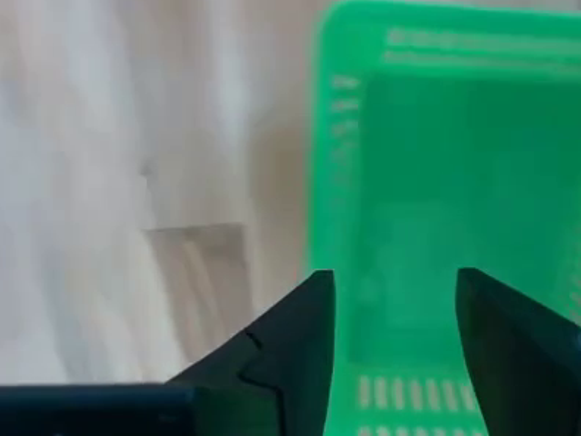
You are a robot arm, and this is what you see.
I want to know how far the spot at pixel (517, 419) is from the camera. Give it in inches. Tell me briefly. Close to 2.9 inches.
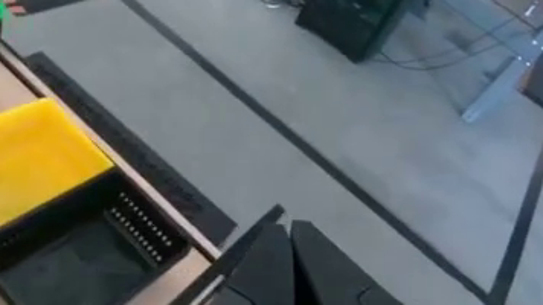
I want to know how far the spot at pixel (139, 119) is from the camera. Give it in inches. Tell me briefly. Close to 73.5 inches.
